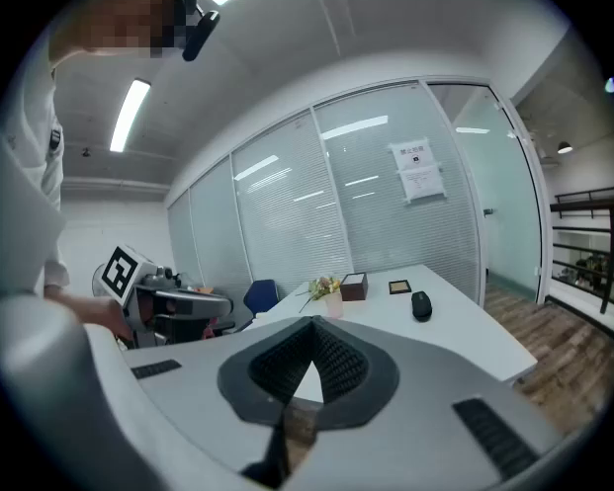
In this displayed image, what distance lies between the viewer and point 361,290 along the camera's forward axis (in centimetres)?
72.2

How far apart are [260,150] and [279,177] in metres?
0.451

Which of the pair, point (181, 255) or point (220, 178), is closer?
point (220, 178)

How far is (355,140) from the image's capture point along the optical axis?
1.086 metres

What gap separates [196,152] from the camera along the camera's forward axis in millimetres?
1949

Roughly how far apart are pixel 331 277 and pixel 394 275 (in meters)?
0.448

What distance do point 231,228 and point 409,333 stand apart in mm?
1882

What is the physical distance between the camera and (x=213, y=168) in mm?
1790

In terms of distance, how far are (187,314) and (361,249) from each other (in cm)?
118.0

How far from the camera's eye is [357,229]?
116.9cm

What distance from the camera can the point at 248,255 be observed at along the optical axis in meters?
1.631

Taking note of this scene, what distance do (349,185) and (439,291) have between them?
0.979m

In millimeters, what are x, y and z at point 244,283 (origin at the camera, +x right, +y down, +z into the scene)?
(-753, 454, 1714)

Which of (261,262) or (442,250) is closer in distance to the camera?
(442,250)

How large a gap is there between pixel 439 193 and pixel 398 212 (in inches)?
14.56

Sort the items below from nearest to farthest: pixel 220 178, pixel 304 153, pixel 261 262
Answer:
pixel 304 153 < pixel 261 262 < pixel 220 178

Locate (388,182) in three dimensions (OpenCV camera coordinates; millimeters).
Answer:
(633, -497, 1034)

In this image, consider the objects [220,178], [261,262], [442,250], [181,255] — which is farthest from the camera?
[181,255]

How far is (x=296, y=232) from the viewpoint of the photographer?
1.375 meters

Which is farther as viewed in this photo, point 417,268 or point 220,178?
point 220,178

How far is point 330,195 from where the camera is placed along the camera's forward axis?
121.9 centimetres

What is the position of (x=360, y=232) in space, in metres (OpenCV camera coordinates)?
(0.430, -0.104, 1.162)

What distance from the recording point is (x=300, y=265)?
4.562 ft
